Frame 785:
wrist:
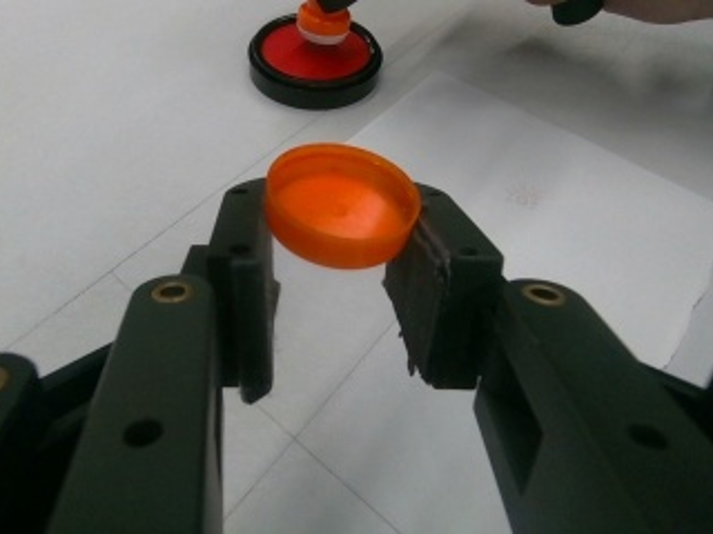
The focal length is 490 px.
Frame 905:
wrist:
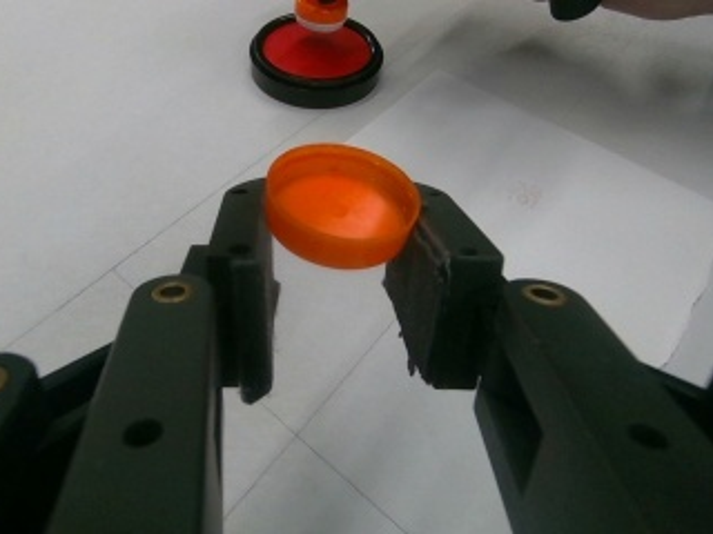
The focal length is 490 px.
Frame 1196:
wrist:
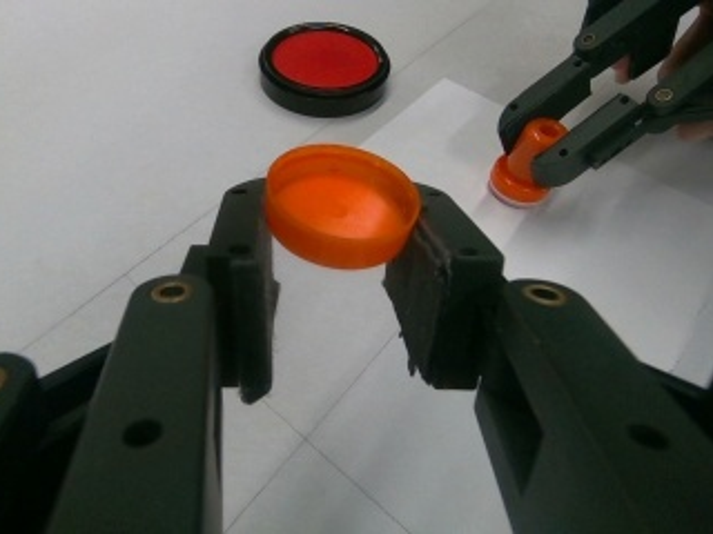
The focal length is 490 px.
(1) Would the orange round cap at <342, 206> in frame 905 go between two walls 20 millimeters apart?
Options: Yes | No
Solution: No
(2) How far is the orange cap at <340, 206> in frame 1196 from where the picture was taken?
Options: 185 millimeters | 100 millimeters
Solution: 100 millimeters
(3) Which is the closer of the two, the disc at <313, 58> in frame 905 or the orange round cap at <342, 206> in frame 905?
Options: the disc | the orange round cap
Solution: the orange round cap
